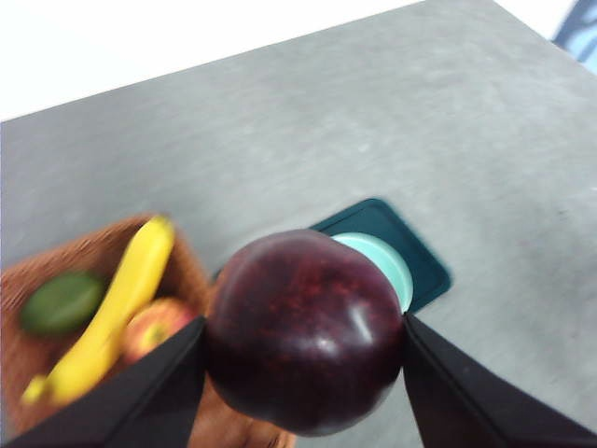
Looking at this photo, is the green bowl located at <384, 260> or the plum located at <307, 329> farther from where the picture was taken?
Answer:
The green bowl.
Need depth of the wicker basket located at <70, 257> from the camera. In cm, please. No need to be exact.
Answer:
43 cm.
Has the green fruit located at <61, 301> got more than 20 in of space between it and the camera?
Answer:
No.
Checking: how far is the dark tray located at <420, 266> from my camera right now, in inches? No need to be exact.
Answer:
22 in.
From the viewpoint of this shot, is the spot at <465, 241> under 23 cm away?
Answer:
No.
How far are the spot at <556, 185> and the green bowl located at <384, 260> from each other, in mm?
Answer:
359 mm.
